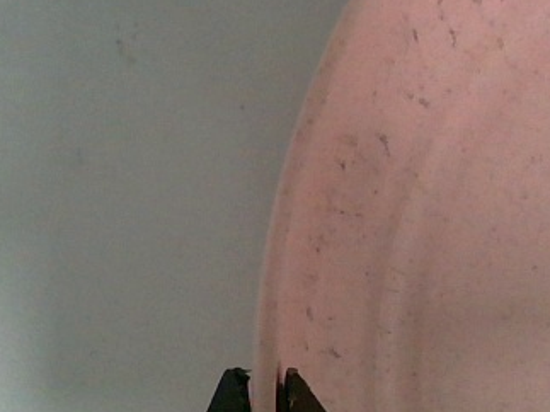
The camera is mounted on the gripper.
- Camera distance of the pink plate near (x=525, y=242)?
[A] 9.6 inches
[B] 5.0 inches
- B
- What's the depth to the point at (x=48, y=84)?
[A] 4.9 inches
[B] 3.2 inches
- A
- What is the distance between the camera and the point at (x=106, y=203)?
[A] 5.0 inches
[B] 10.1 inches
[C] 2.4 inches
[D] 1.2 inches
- A
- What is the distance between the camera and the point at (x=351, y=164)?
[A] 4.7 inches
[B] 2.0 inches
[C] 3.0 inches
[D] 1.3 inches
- A
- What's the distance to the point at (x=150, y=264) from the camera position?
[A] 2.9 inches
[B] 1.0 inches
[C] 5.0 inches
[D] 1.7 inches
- C
